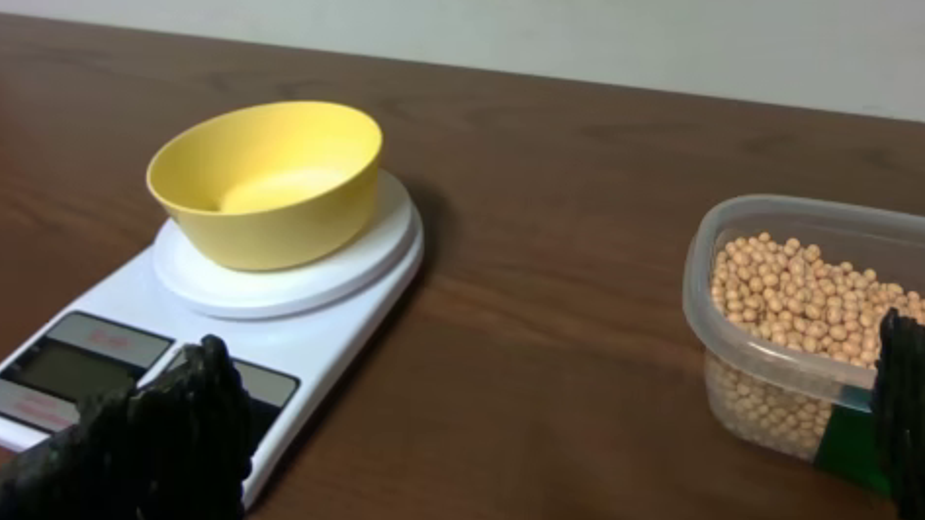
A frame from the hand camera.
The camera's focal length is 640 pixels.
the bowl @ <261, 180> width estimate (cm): 10.9
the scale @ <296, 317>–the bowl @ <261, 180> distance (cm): 10.2
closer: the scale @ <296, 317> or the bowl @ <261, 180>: scale
